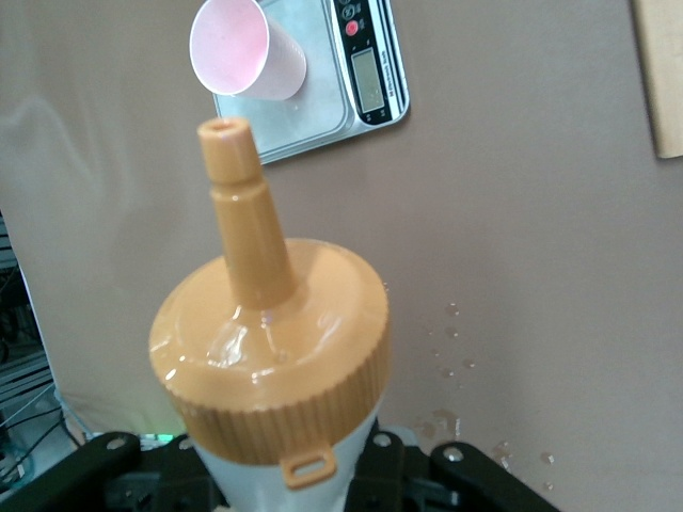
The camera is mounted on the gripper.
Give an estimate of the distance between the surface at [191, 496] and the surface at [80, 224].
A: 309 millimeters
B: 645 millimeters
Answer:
B
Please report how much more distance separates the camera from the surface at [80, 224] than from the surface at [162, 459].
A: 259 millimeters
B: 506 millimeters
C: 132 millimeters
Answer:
B
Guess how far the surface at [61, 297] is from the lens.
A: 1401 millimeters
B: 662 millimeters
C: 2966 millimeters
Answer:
B
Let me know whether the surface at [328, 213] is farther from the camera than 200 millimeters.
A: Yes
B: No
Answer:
A
